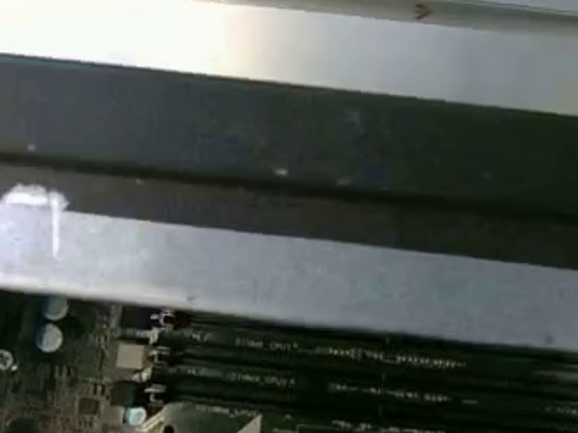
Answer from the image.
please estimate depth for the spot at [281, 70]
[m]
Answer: 0.232m or so.
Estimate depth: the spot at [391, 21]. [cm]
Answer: Somewhere near 22.9cm.
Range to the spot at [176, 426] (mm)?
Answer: Roughly 204mm.
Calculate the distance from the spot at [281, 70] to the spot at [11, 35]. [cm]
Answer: I'd say 9.1cm.
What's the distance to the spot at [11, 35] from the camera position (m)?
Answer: It's 0.239m away.
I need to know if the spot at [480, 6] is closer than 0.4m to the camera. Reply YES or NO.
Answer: YES
